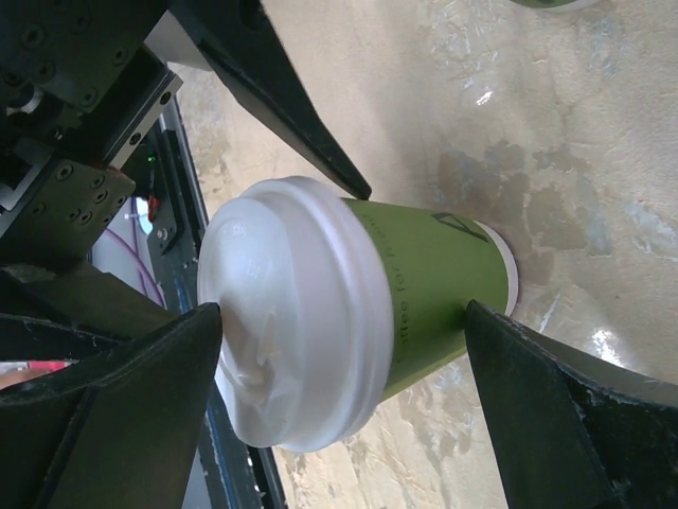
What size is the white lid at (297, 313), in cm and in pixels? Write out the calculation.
True size ≈ 8.2 cm
Endpoints: (270, 180), (325, 445)
Apparent size = sqrt((325 - 270)^2 + (445 - 180)^2) = 271 px
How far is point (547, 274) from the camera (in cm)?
18.0
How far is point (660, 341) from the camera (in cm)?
15.1
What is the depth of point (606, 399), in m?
0.068
